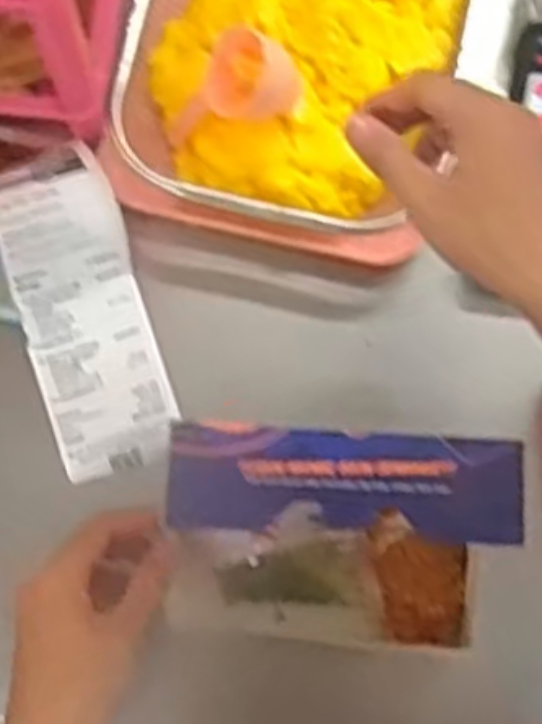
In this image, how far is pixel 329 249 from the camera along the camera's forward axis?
0.696 metres

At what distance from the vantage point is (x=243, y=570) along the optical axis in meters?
0.626

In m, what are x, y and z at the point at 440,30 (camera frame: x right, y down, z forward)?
(0.106, -0.208, 0.668)

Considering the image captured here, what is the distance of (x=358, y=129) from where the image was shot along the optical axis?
0.519 m

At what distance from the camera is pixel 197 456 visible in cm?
52.3

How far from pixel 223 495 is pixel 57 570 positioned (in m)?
0.117

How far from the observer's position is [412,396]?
72.2 centimetres

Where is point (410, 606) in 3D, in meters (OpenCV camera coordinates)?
(0.082, 0.143, 0.638)

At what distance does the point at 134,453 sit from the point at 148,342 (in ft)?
0.237

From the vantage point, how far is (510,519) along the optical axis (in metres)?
0.519

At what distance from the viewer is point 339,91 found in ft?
2.196

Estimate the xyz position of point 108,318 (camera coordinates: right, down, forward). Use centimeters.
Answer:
(-10.4, -2.8, 68.7)

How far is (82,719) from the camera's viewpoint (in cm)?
54.9

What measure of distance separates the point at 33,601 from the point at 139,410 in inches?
5.64

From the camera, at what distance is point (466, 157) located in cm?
48.3
